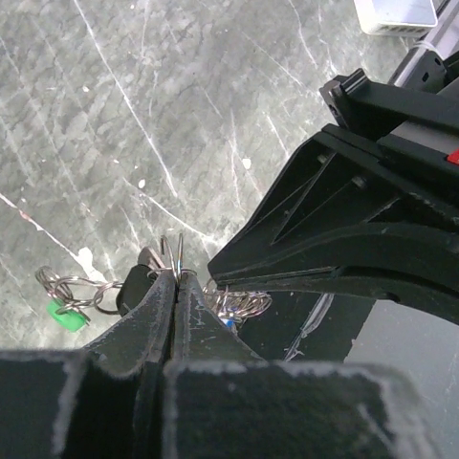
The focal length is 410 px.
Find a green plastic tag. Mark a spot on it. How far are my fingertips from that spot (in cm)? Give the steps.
Where the fingertips would meet: pixel (180, 280), depth ≈ 14.9 cm
Green plastic tag: pixel (71, 319), depth ≈ 31.8 cm
Forward = object depth - fingertip depth = 31.8 - 14.9 = 16.9 cm
Right of the fingertips ≈ -9.2 cm
Down from the fingertips ≈ 5.0 cm
Straight-line distance = √(forward² + right² + down²) = √(16.9² + (-9.2)² + 5.0²) = 19.9 cm
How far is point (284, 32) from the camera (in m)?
0.44
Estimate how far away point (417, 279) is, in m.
0.13
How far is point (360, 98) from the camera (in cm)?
15.6
